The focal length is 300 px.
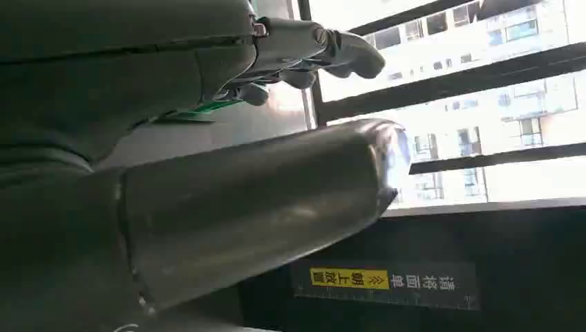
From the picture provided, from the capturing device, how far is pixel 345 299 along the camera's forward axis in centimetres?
28.8

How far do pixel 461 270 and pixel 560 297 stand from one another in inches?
2.57

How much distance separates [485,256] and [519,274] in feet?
0.084

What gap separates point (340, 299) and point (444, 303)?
0.094 metres

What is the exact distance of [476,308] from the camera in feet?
0.787

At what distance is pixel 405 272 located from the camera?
26.2 cm

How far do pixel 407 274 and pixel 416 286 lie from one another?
0.012 m

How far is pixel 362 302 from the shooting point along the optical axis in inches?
11.05

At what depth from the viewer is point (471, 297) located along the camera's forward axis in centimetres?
24.1

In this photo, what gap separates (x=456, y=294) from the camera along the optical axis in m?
0.246

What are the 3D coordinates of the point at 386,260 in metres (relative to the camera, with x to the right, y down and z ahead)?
(0.080, 0.085, 0.269)

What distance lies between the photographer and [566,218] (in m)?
0.213

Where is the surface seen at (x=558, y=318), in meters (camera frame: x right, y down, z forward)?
(0.193, 0.112, 0.218)

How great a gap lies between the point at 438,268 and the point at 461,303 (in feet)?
0.110

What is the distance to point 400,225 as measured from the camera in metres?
0.264

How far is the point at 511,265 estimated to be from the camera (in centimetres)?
22.8

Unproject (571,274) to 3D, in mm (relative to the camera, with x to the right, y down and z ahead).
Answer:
(198, 78, 214)

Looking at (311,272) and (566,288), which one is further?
(311,272)

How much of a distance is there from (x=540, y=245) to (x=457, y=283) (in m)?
0.067
